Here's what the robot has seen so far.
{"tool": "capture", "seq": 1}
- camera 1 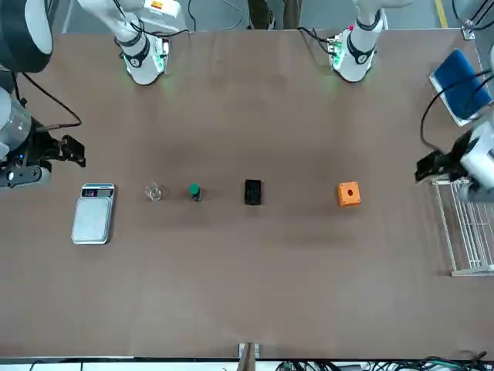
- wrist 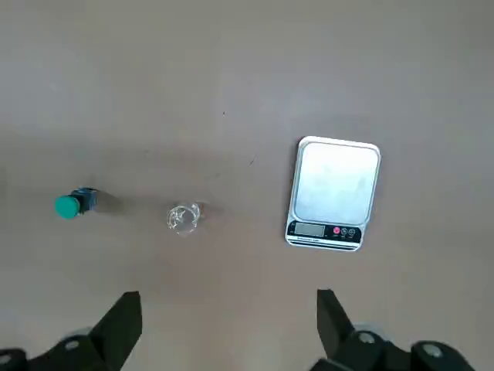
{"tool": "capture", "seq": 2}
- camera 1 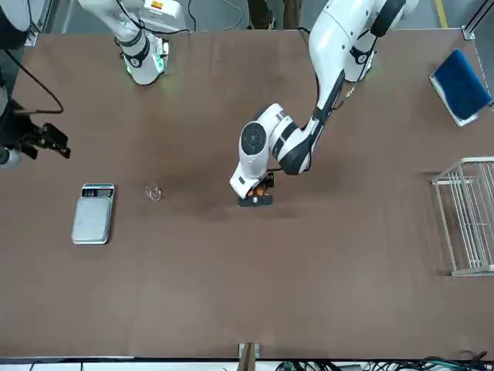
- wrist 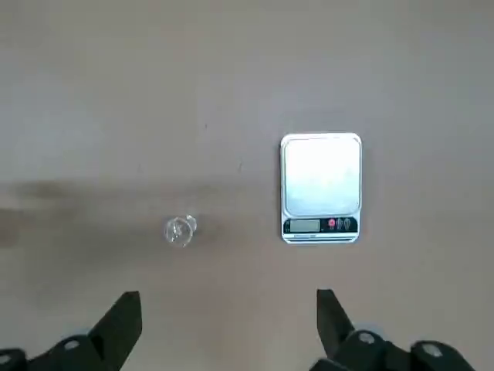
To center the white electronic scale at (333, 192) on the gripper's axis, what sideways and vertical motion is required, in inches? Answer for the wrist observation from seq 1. 6.3 to the right, 0.0 up
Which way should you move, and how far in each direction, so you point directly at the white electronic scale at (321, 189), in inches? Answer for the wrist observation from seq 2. 5.5 to the right, 0.2 up
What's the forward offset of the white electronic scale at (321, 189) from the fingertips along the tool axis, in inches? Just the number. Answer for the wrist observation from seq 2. 15.3
